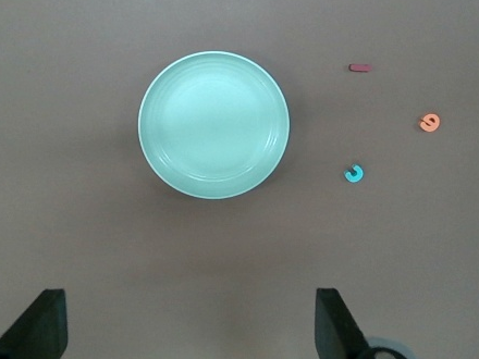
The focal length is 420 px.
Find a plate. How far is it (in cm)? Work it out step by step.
Pixel: (213, 123)
Edge pixels: (138, 125), (289, 125)
Apparent size = 289 - 138 = 151 px
Real size ~ 19.8 cm
Depth = focal length * real size / apparent size = 420 * 19.8 / 151 = 55.1 cm
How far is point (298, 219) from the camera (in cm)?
61.6
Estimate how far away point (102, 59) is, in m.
0.552
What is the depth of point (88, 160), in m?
0.583
